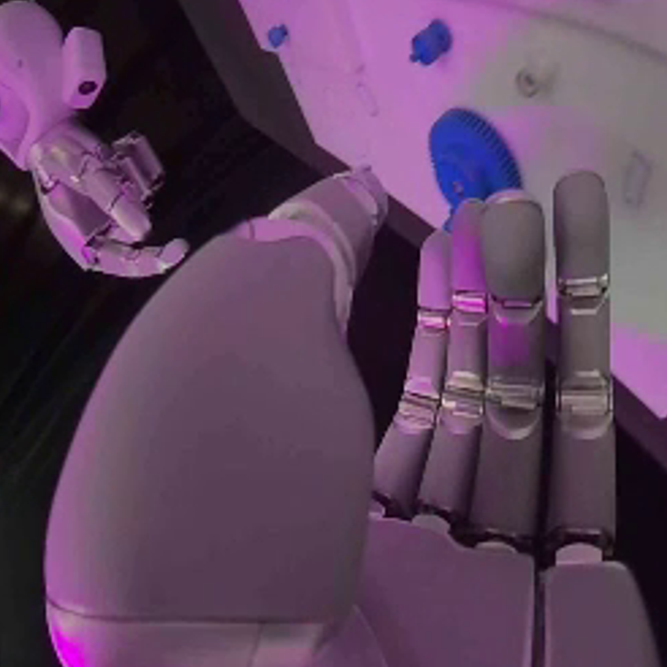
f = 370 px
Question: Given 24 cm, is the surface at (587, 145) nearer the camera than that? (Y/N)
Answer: Y

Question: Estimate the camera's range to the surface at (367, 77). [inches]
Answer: 9.1 in

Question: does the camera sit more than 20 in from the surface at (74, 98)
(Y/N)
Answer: N

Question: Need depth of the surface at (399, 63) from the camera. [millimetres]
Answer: 191 mm

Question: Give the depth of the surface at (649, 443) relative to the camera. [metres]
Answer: 0.206 m

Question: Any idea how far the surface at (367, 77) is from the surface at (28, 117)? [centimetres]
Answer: 29.7 cm

